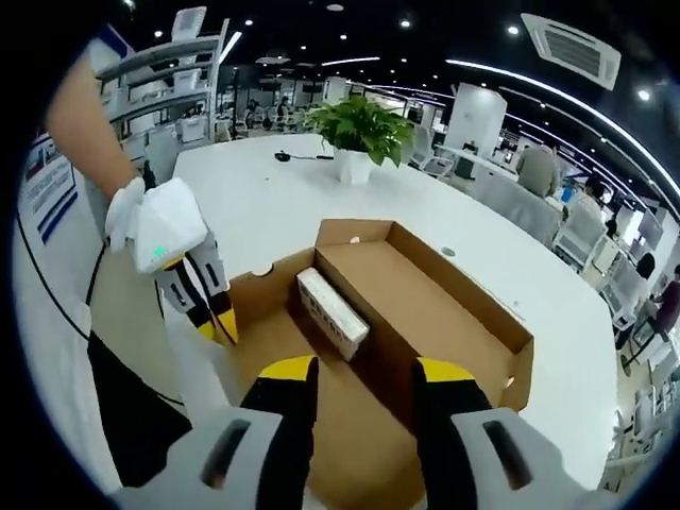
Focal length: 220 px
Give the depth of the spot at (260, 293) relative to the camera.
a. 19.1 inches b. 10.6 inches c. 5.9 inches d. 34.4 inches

b.

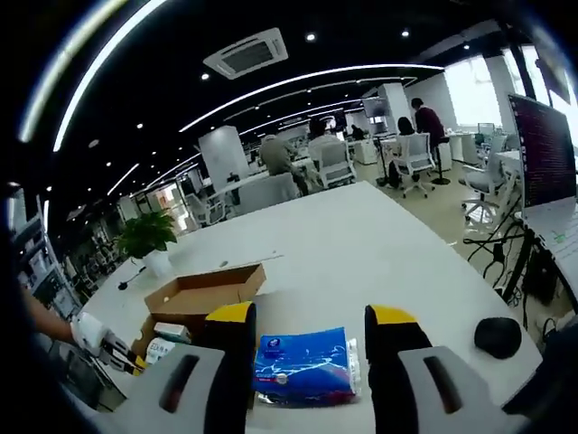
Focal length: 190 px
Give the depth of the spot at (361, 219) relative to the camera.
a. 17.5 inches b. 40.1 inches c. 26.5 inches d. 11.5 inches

c.

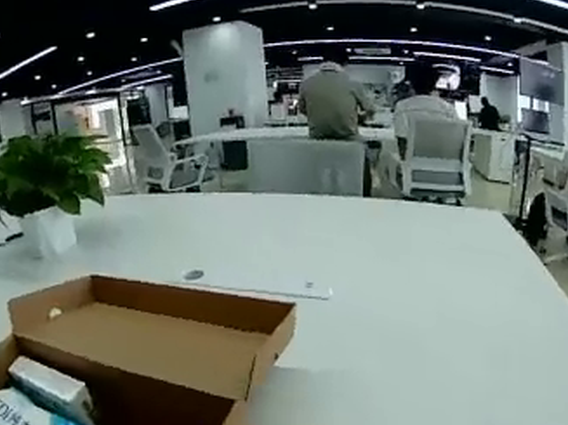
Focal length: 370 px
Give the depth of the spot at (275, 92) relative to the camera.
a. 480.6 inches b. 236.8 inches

b.

